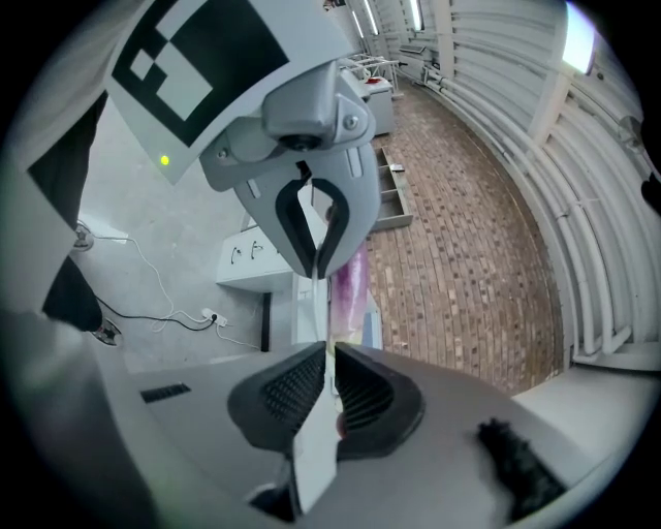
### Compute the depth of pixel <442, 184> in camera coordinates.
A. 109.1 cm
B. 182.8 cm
A.

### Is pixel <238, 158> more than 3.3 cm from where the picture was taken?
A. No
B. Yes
B.

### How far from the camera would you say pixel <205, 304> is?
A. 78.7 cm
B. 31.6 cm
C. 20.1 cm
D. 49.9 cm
A.

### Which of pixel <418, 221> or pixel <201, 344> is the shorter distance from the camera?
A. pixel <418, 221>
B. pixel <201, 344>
B.

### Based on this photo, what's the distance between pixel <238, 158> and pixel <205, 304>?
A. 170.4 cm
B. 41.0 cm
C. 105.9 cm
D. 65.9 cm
C.

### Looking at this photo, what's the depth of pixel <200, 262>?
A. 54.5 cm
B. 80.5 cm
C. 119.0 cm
B.

